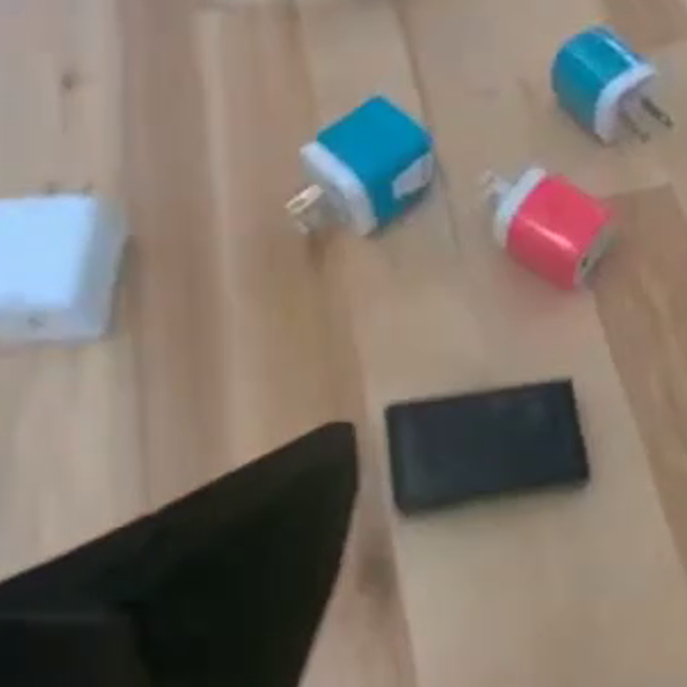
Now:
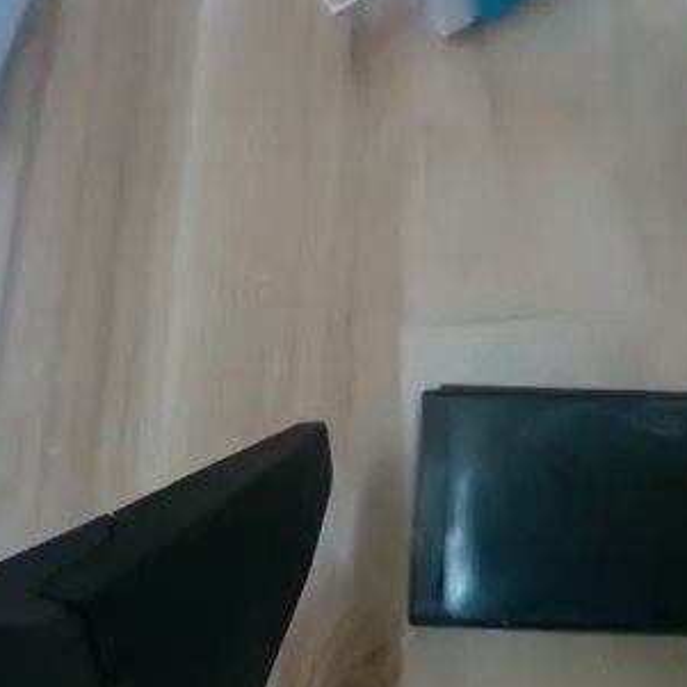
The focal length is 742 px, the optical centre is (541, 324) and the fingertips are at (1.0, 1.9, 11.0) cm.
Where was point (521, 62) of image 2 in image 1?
[404, 243]
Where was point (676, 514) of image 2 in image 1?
[513, 439]
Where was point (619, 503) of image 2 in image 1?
[485, 439]
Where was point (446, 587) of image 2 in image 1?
[411, 487]
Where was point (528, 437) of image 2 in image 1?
[438, 420]
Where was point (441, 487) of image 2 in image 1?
[399, 448]
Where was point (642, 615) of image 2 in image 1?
[504, 483]
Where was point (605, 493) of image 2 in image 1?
[478, 436]
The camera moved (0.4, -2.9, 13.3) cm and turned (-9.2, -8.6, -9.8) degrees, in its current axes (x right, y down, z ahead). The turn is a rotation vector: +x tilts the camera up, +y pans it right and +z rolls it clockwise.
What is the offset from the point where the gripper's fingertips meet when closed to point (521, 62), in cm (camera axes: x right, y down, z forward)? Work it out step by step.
In image 1: (404, 243)
Lens distortion: small
With the camera's turn undone = (404, 243) rotated by (9.2, 8.6, 9.8) degrees = (540, 108)
Shift in y = 108 - 62 = 46 px
Pixels from centre = 108 - 324 = -216 px
Depth = (focal length * move down - pixels from centre * move ahead) / shift = (742 * (-2.9) - (-216) * 13.3) / 46 = (-2151.8 - (-2872.8)) / 46 = 721 / 46 = 15.7 cm
Right of the camera = (x - centre x) * depth / focal length = (521 - 541) * 15.7 / 742 = -0.4 cm
Down from the camera = (y - centre y) * depth / focal length = (62 - 324) * 15.7 / 742 = -5.5 cm
Offset = (right, down, depth) - fingertips = (-0.4, -5.5, 15.7) - (1.0, 1.9, 11.0) = (-1.4, -7.4, 4.7) cm
Between the fingers? no
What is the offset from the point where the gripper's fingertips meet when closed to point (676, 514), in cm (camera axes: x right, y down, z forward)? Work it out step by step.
In image 1: (513, 439)
Lens distortion: small
With the camera's turn undone = (513, 439) rotated by (9.2, 8.6, 9.8) degrees = (615, 323)
Shift in y = 323 - 514 = -191 px
Pixels from centre = 323 - 324 = -1 px
Depth = (focal length * move down - pixels from centre * move ahead) / shift = (742 * (-2.9) - (-1) * 13.3) / (-191) = (-2151.8 - (-13.3)) / (-191) = -2138.5 / (-191) = 11.2 cm
Right of the camera = (x - centre x) * depth / focal length = (676 - 541) * 11.2 / 742 = 2.0 cm
Down from the camera = (y - centre y) * depth / focal length = (514 - 324) * 11.2 / 742 = 2.9 cm
Offset = (right, down, depth) - fingertips = (2.0, 2.9, 11.2) - (1.0, 1.9, 11.0) = (1.0, 1.0, 0.2) cm
Between the fingers? maybe
